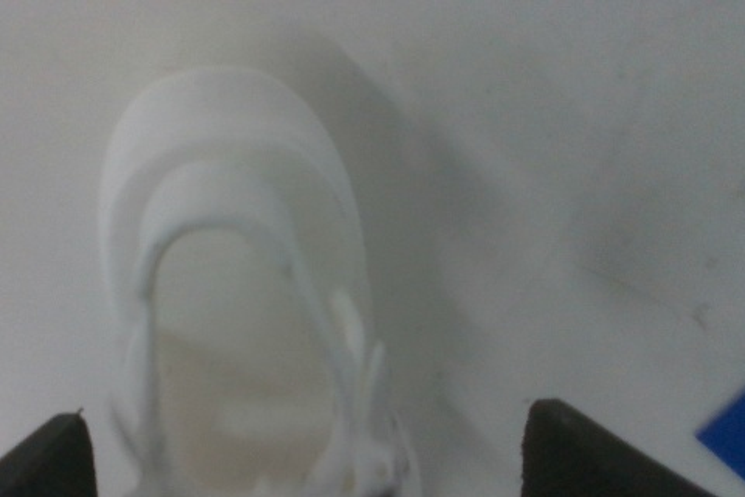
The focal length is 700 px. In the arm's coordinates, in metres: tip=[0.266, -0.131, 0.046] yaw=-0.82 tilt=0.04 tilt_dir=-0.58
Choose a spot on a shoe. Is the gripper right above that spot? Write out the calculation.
Shoe: at (239, 295)
Spot straight below the gripper: (302, 360)
Offset right in the image ≈ -0.012 m
Offset up in the image ≈ 0.015 m
Image right, in the arm's axes = (cos(yaw), sin(yaw)) = (cos(-0.82), sin(-0.82)) = (0.682, -0.731)
Image up, in the arm's axes = (-sin(yaw), cos(yaw)) = (0.731, 0.682)
Move = offset right * image right + offset up * image up = -0.012 * (0.682, -0.731) + 0.015 * (0.731, 0.682) = (0.003, 0.019) m
Goal = tip + move = (0.266, -0.131) + (0.003, 0.019) = (0.269, -0.112) m
Distance to move = sqrt(0.003^2 + 0.019^2) = 0.019 m
Lined up (within 0.02 m)? 0.019 < 0.02, so yes
